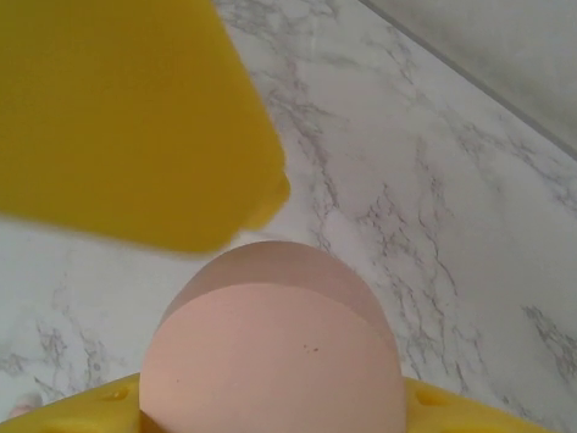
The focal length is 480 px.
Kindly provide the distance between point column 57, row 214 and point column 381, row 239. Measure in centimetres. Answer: It's about 37.0 cm.
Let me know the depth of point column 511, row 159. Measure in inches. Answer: Depth: 18.6 in.
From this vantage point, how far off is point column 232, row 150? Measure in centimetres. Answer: Looks like 6.0 cm.
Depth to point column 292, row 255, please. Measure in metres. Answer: 0.078 m or so.
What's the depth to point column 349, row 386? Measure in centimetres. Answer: It's about 6.5 cm away.
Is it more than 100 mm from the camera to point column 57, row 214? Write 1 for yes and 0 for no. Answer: 0
